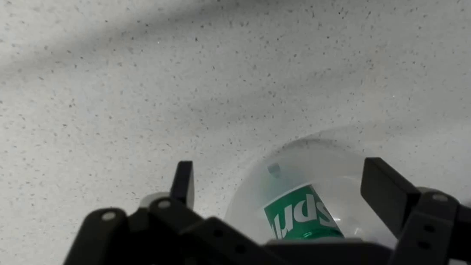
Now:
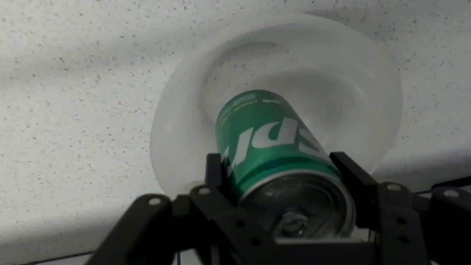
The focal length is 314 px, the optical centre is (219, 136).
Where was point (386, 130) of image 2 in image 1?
hidden
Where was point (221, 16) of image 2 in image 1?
[259, 143]
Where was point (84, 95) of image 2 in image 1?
hidden
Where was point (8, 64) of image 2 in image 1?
[91, 203]
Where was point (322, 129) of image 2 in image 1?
[349, 206]
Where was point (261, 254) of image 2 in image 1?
on the gripper
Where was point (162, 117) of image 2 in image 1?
hidden
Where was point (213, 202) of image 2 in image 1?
on the gripper
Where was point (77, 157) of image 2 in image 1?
hidden
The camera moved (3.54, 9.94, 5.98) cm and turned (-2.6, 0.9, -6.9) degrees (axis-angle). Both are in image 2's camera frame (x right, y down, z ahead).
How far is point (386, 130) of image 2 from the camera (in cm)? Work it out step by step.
Same point in image 1: hidden, so can't triangulate
Depth by eye: about 26.0 cm
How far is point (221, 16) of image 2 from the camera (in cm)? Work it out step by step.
Same point in image 1: (259, 143)
Lens distortion: small
With the camera's turn undone = (259, 143) rotated by (2.6, -0.9, 6.9) degrees = (254, 133)
Shift in y = 133 - 16 = 117 px
Pixels from centre = 133 - 136 = -3 px
Depth = (focal length * move down - pixels from centre * move ahead) / shift = (314 * 9.94 - (-3) * 5.98) / 117 = (3121.16 - (-17.94)) / 117 = 3139.1 / 117 = 26.8 cm
